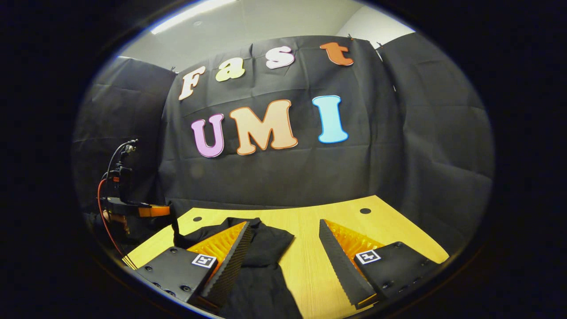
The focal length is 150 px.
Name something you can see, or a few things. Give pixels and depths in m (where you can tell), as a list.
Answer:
- black fabric (266, 266): 0.322 m
- red cable (104, 216)

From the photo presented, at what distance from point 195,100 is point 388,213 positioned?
129.4 centimetres

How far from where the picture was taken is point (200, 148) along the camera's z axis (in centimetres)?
83.9

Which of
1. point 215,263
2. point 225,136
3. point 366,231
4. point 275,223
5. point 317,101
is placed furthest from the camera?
point 225,136

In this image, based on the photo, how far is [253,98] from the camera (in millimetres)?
743

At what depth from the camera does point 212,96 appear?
2.463ft

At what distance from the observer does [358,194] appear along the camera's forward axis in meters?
0.726

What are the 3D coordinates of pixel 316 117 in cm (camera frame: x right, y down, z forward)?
(18.8, -33.5, 70.4)

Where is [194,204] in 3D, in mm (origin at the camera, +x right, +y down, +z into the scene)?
(-655, 263, 944)

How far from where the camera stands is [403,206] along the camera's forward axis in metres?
0.664

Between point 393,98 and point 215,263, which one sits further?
point 393,98

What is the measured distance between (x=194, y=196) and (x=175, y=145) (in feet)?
1.432

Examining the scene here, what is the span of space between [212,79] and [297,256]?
116.8 centimetres

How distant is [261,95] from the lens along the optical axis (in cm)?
73.3

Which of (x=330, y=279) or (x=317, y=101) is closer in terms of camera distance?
(x=330, y=279)

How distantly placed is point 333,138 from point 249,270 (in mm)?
739

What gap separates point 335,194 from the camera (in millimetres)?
754

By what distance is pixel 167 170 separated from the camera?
2.811 ft
